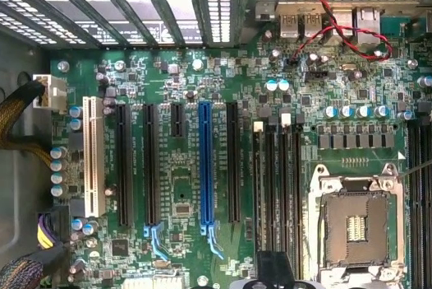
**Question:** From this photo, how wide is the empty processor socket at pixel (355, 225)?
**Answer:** The physical width of the empty processor socket at pixel (355, 225) comes out to 1.9 inches.

